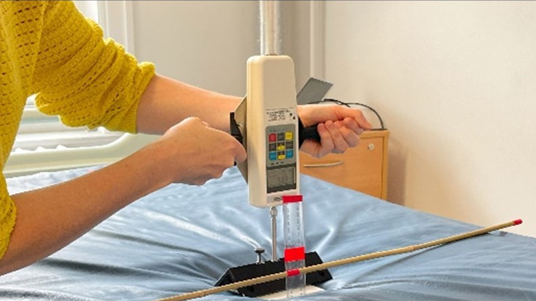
The black base plate at (270, 270) and the wooden dowel rod at (228, 288) are 0.10m apart.
The wooden dowel rod sits 1.85m from the camera.
